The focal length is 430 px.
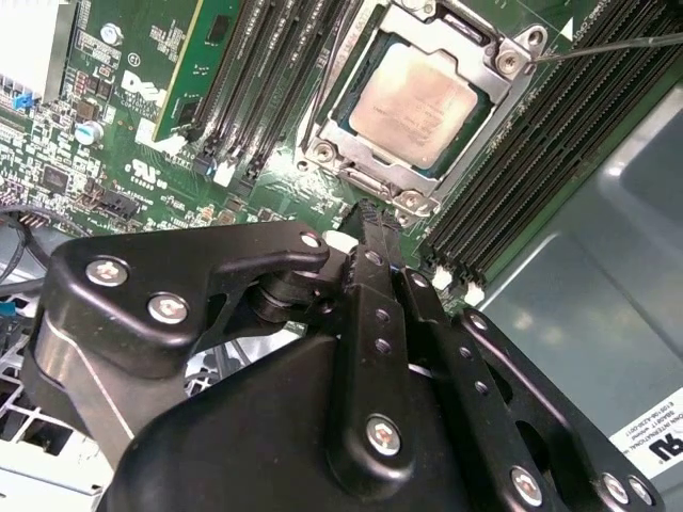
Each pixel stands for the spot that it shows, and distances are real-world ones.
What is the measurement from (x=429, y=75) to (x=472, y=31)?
0.02 metres

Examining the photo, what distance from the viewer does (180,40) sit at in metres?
0.17

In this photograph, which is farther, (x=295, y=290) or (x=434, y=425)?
(x=295, y=290)

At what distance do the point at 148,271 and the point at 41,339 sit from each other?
0.02 meters

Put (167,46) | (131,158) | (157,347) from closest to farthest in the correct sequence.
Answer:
(157,347)
(167,46)
(131,158)

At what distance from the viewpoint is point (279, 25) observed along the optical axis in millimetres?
164

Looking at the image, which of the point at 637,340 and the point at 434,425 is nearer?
the point at 434,425

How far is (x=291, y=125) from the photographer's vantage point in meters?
0.19

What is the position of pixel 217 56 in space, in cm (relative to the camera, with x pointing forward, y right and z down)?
(16.3, -4.7, -7.7)

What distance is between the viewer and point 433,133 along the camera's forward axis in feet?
0.59

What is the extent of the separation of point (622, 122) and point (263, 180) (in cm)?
16.3

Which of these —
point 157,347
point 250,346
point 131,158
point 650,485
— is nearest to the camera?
point 157,347

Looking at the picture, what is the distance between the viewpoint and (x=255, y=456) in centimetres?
5.7

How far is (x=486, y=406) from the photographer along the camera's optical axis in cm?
7.9

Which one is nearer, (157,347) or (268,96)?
(157,347)

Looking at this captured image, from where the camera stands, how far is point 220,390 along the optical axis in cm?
6.5

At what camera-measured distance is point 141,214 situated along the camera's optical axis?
21.4 cm

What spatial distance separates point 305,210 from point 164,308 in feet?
0.48

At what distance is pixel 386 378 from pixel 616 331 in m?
0.12

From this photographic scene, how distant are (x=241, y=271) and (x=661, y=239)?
152 mm

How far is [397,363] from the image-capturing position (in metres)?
0.08

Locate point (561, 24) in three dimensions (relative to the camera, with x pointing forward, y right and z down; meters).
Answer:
(0.163, 0.087, -0.090)

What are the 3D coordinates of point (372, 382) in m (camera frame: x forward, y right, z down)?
(0.072, 0.006, 0.022)
